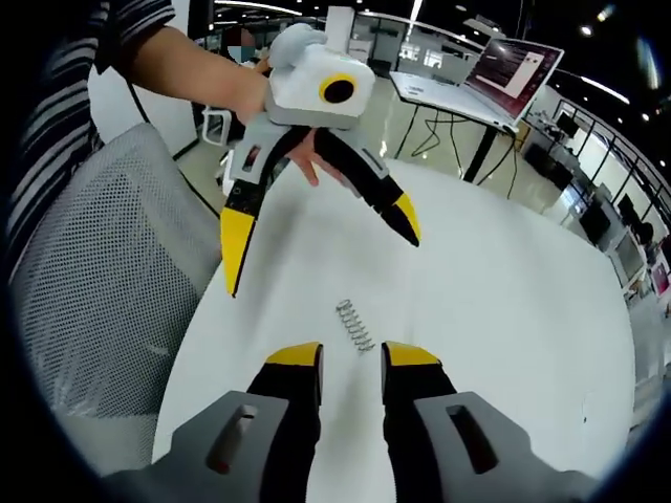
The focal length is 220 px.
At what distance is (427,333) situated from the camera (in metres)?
0.196

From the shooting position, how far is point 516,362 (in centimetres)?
17.7

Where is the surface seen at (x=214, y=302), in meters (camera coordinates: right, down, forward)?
(-0.128, 0.054, 0.185)

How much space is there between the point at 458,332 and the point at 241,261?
0.213 metres

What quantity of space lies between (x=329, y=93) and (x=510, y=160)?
414.9 cm

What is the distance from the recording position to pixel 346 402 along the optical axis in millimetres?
149

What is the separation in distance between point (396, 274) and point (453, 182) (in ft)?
0.878

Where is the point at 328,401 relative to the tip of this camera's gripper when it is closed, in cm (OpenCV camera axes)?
(-1.7, 6.4, 2.2)

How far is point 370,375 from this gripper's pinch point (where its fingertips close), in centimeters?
6.6

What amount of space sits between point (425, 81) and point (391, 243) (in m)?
0.485

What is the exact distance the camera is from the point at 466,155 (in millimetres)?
2363

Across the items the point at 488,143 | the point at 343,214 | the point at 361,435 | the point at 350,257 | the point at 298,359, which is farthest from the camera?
the point at 488,143

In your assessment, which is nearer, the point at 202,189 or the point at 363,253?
the point at 363,253

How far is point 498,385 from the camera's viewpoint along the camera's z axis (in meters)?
0.160

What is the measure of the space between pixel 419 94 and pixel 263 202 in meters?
0.319

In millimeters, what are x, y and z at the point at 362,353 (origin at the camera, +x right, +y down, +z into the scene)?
(15, 94, 178)

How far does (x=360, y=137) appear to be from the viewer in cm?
18.2

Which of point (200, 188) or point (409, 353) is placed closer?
point (409, 353)

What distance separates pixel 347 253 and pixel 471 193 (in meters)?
0.299

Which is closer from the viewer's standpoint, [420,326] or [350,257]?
[420,326]

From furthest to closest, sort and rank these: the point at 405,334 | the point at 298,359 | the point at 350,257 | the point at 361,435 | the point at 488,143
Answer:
the point at 488,143, the point at 350,257, the point at 405,334, the point at 361,435, the point at 298,359

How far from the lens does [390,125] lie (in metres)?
2.380

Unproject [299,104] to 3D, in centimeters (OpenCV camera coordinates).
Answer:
(-3.1, -9.8, 12.7)

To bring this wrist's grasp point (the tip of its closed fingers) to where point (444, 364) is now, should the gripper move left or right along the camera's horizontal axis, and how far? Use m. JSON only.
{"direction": "right", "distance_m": 0.091}

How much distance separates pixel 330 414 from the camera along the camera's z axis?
0.141 m

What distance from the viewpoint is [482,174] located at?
2114 millimetres

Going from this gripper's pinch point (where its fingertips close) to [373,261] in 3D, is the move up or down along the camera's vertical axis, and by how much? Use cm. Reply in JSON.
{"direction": "up", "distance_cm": 4.6}
